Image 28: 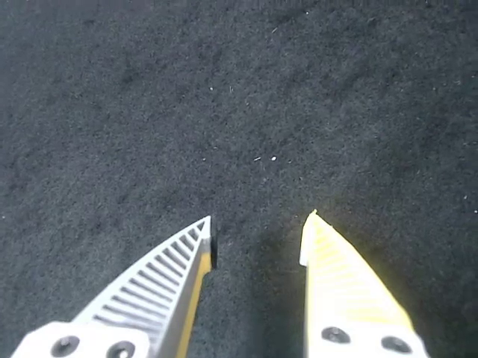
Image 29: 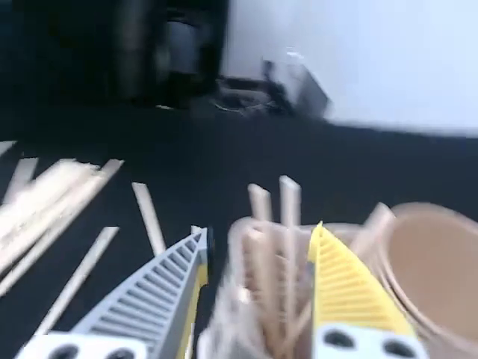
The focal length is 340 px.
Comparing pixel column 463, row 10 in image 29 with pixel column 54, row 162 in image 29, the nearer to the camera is pixel column 54, row 162 in image 29.
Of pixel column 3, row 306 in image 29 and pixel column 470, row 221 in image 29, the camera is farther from pixel column 470, row 221 in image 29.
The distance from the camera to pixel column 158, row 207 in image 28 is 0.164 meters.
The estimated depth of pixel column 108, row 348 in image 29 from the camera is 0.071 meters.
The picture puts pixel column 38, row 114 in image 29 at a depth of 0.529 meters.
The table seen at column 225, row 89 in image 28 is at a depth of 0.172 meters.
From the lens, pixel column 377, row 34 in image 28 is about 0.166 meters away.
